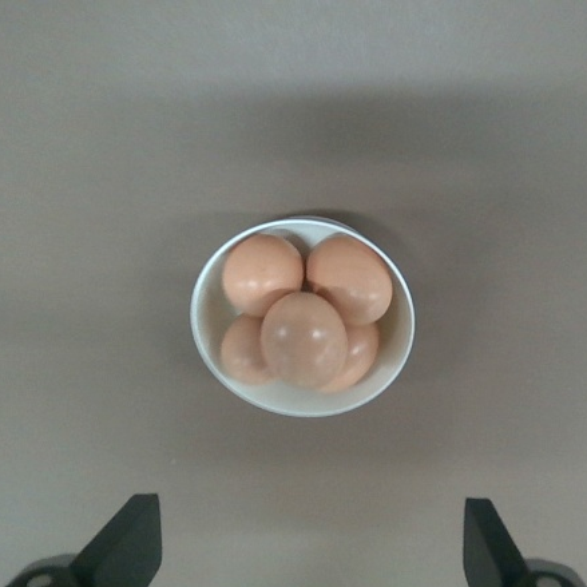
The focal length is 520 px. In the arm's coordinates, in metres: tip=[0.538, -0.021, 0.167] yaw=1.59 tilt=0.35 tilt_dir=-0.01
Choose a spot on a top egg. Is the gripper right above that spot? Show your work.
Top egg: pixel (304, 338)
Going straight down, the gripper lands at: (329, 348)
Gap right in the image: about -0.012 m
Gap up in the image: about 0.007 m
Image right, in the arm's axes = (cos(yaw), sin(yaw)) = (cos(1.59), sin(1.59)) = (-0.019, 1.000)
Image up, in the arm's axes = (-sin(yaw), cos(yaw)) = (-1.000, -0.019)
Move = gap right * image right + gap up * image up = -0.012 * (-0.019, 1.000) + 0.007 * (-1.000, -0.019) = (-0.007, -0.012) m
Goal = tip + move = (0.538, -0.021) + (-0.007, -0.012) = (0.531, -0.033) m
Length of the move = sqrt((-0.007)^2 + (-0.012)^2) = 0.014 m
Lined up (within 0.02 m)? 0.014 < 0.02, so yes
